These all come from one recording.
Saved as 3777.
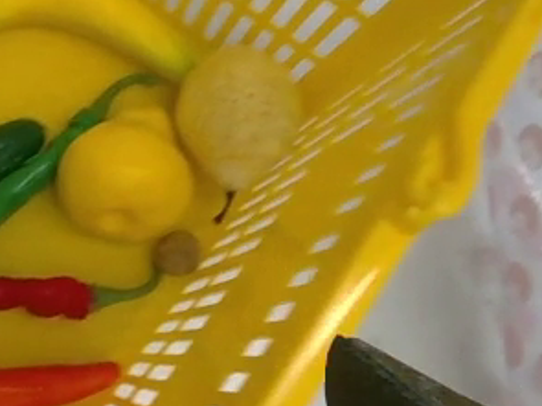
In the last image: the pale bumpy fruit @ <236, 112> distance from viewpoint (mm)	451
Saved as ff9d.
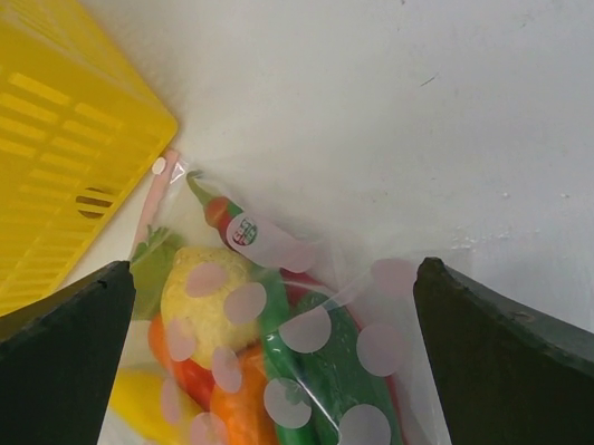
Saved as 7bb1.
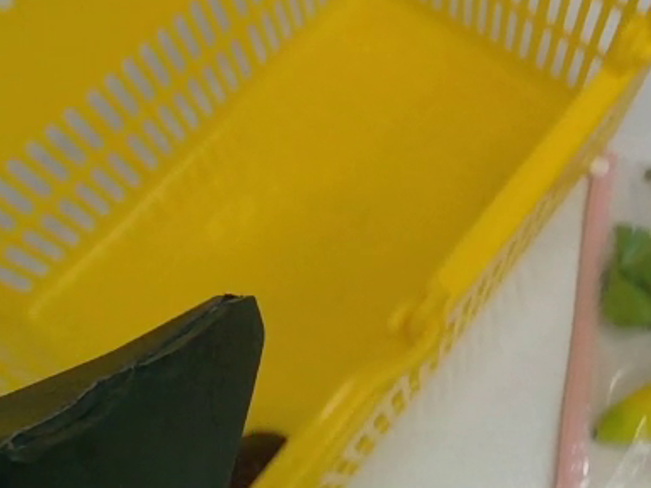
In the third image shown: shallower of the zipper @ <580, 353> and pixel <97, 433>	pixel <97, 433>
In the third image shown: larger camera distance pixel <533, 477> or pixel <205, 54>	pixel <205, 54>
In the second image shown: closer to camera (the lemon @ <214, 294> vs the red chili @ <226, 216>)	lemon
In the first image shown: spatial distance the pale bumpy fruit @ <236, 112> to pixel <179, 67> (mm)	65
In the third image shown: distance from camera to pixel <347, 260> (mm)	533
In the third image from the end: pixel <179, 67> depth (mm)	493
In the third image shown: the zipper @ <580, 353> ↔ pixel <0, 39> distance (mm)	392
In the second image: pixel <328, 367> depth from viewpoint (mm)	241
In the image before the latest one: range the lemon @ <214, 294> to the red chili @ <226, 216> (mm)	83
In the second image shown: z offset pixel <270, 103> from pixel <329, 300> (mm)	116
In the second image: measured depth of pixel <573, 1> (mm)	280
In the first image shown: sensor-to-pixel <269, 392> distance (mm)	257
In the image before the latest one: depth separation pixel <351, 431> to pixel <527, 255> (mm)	42
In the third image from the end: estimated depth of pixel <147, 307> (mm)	470
